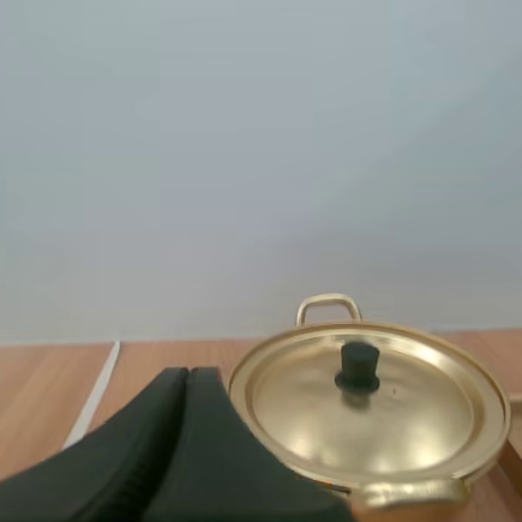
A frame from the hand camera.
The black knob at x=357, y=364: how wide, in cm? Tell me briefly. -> The black knob at x=357, y=364 is approximately 2.1 cm in width.
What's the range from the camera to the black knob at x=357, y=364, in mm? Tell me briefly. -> The depth of the black knob at x=357, y=364 is 285 mm.
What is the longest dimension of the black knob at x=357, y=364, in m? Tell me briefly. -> The maximum extent of the black knob at x=357, y=364 is roughly 0.031 m.
